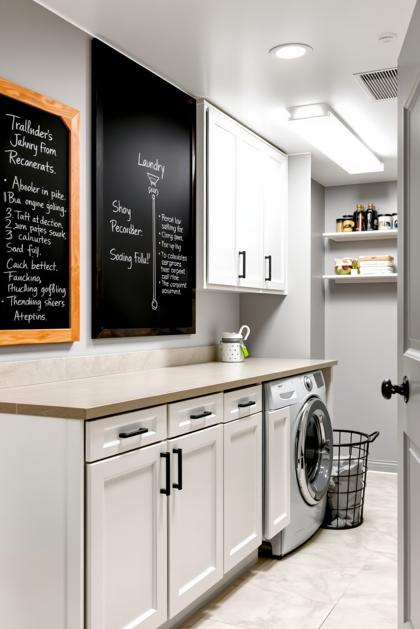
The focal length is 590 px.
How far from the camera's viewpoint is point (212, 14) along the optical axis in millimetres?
2234

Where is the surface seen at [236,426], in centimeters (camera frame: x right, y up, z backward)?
(11, -48, -249)

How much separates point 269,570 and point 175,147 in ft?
6.99

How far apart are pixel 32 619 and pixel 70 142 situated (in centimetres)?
167

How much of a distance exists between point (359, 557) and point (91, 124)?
2.43 meters

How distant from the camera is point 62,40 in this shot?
2.28 m

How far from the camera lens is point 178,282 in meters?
3.04

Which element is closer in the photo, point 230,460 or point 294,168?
point 230,460

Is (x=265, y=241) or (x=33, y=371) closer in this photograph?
(x=33, y=371)

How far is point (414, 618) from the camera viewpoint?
149cm

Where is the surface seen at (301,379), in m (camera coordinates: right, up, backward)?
(0.50, -0.35, -3.17)

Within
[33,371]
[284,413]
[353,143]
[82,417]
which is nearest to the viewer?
[82,417]

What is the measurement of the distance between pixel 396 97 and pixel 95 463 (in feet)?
7.87

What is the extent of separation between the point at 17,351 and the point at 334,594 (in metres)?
1.70

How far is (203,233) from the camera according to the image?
3084mm

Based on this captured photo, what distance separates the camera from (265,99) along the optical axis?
3.06 m

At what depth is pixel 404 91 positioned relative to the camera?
1.65m

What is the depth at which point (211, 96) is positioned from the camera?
302 cm

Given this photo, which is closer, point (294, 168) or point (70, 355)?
point (70, 355)

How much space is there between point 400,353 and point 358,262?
3038 mm

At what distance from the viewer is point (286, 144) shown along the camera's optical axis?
12.5 ft

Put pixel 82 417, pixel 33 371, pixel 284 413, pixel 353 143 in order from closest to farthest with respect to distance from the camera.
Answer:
pixel 82 417 < pixel 33 371 < pixel 284 413 < pixel 353 143

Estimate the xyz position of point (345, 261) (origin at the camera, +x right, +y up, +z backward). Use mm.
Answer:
(1082, 424, -4672)
